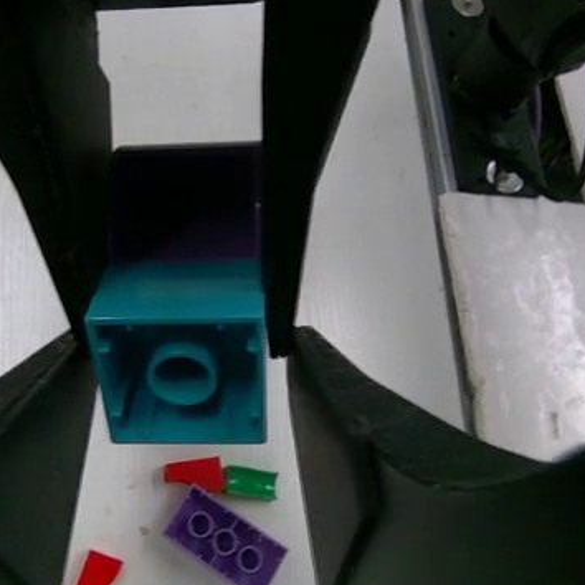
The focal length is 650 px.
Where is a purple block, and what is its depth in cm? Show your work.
Pixel: (205, 527)
Edges: (178, 510), (273, 576)
Size in the image = √((273 − 178)² + (576 − 510)²) = 116 px
Actual size ≈ 6.1 cm
Depth = focal length × actual size ÷ size in the image = 650 × 6.1 ÷ 116 = 34.2 cm
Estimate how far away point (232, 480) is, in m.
0.369
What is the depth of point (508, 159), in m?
0.503
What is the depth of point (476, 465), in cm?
6.9
